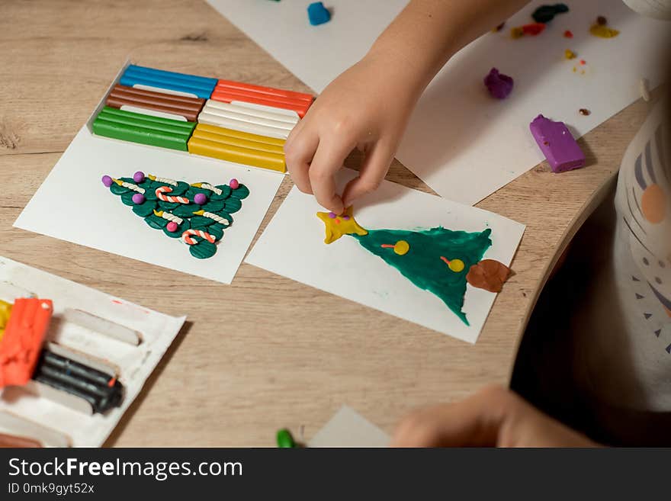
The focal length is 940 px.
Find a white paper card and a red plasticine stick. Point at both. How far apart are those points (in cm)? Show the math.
White paper card: pixel (367, 268), depth: about 50.7 cm
Red plasticine stick: pixel (262, 96), depth: about 56.5 cm
Offset in the image plane: about 11.9 cm
Depth offset = 56.5 - 50.7 = 5.8 cm
Straight-line distance = sqrt(offset in the image plane^2 + depth offset^2) = sqrt(11.9^2 + 5.8^2) = 13.2 cm
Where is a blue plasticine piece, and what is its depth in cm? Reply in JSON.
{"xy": [168, 81], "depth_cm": 57.2}
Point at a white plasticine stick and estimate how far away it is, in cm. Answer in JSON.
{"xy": [242, 126], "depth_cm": 55.3}
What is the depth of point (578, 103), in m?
0.57
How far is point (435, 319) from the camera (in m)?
0.49
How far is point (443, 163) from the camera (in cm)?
55.1
